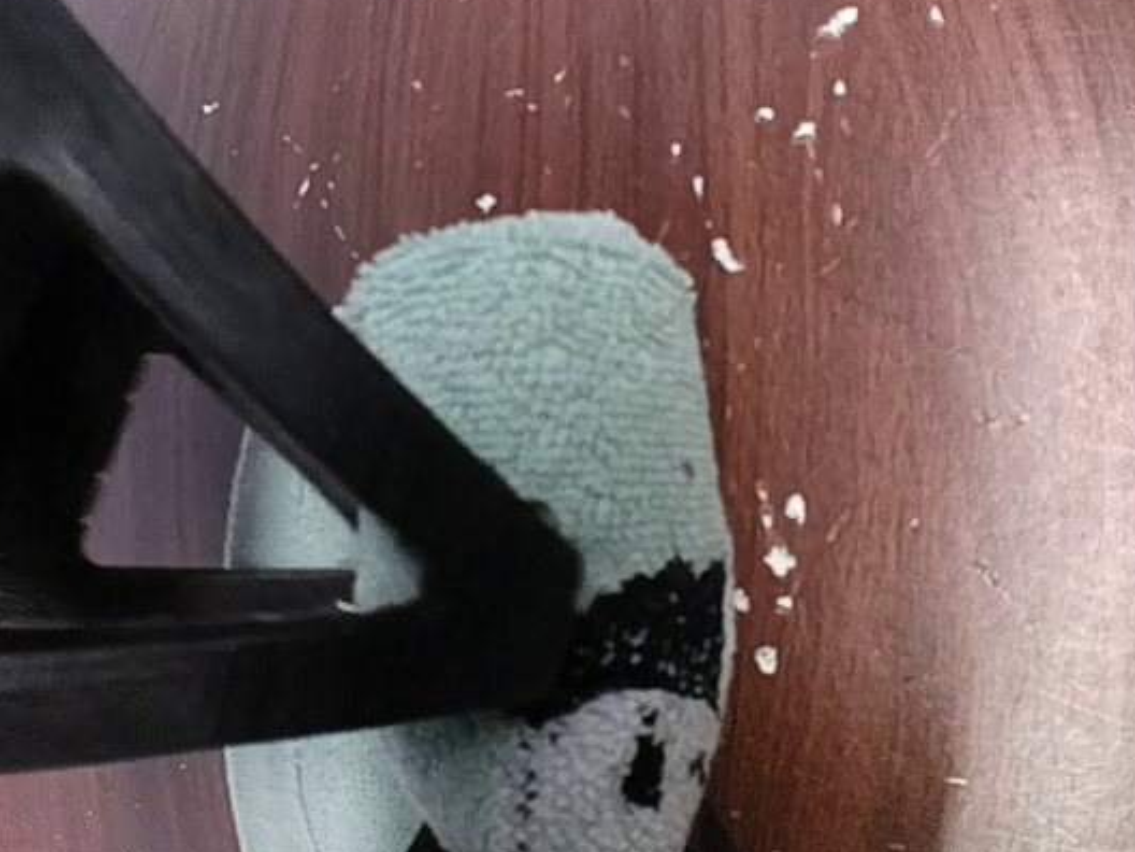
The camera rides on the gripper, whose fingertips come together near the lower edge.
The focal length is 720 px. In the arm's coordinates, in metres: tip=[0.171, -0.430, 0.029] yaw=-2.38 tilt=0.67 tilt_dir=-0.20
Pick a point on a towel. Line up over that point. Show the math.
Towel: pixel (540, 330)
Where the gripper would land: (619, 773)
Offset right in the picture: about 0.008 m, ignoring height (the point only appears left of the landing spot because of the viewpoint)
Offset up in the picture: about 0.062 m
Picture right, in the arm's axes = (cos(yaw), sin(yaw)) = (cos(-2.38), sin(-2.38)) = (-0.724, -0.690)
Picture up, in the arm's axes = (-sin(yaw), cos(yaw)) = (0.690, -0.724)
Move = offset right * picture right + offset up * picture up = 0.008 * (-0.724, -0.690) + 0.062 * (0.690, -0.724) = (0.037, -0.050) m
Target = tip + move = (0.171, -0.430) + (0.037, -0.050) = (0.208, -0.480) m
Length of the move = sqrt(0.037^2 + (-0.050)^2) = 0.062 m
Lined up before the move (within 0.02 m)? 0.062 >= 0.02, so no
